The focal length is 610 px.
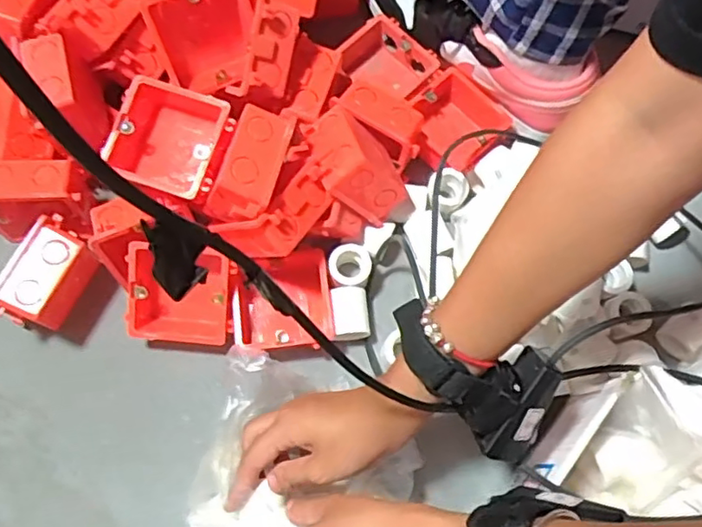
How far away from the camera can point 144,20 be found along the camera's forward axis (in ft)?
1.555

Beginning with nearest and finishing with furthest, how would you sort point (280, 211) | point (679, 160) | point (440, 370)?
point (679, 160)
point (440, 370)
point (280, 211)

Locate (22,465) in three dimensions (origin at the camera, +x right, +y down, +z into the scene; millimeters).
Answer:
(-266, 163, 496)

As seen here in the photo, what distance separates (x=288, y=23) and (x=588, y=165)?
28.9 centimetres

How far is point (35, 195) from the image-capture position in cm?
48.7

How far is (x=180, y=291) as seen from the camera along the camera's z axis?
0.204 metres

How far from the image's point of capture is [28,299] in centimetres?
47.4

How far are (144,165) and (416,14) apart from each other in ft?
0.952

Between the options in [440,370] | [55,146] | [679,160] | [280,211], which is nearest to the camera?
[679,160]

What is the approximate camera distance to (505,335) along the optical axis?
1.156 feet

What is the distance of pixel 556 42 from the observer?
1.630 ft

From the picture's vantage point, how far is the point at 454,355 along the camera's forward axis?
1.188 feet

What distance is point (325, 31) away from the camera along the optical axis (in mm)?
638

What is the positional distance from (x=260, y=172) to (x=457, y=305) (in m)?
0.182

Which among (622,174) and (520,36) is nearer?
(622,174)

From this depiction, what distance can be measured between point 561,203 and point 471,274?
0.222ft

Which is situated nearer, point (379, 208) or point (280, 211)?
point (280, 211)

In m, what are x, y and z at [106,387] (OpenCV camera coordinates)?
(-0.209, 0.105, 0.521)

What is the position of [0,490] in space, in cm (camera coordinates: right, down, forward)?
(-27.9, 18.0, 48.7)

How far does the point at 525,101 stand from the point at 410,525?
0.376m

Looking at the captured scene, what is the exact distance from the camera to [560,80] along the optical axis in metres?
0.529

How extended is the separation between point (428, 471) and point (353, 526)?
0.568 ft

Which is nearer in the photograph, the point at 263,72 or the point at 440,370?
the point at 440,370
